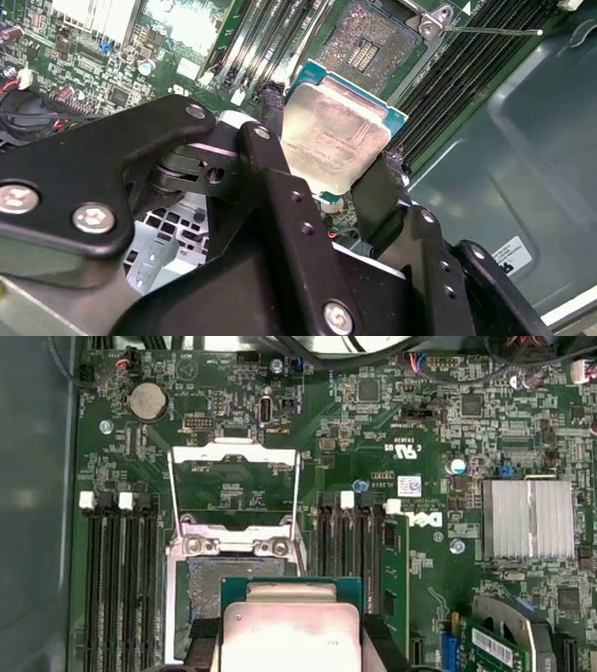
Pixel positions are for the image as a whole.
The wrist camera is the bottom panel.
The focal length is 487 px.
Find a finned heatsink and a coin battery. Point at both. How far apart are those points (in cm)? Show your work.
Finned heatsink: at (530, 518), depth ≈ 25.5 cm
Coin battery: at (145, 397), depth ≈ 26.6 cm
Gap in the image plane ≈ 21.6 cm
Depth gap = 26.6 − 25.5 = 1.1 cm
Total distance = √(gap in the image plane² + depth gap²) = √(21.6² + 1.1²) = 21.6 cm
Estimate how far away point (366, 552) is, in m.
0.259
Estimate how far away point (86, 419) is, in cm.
27.0
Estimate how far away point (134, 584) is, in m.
0.260
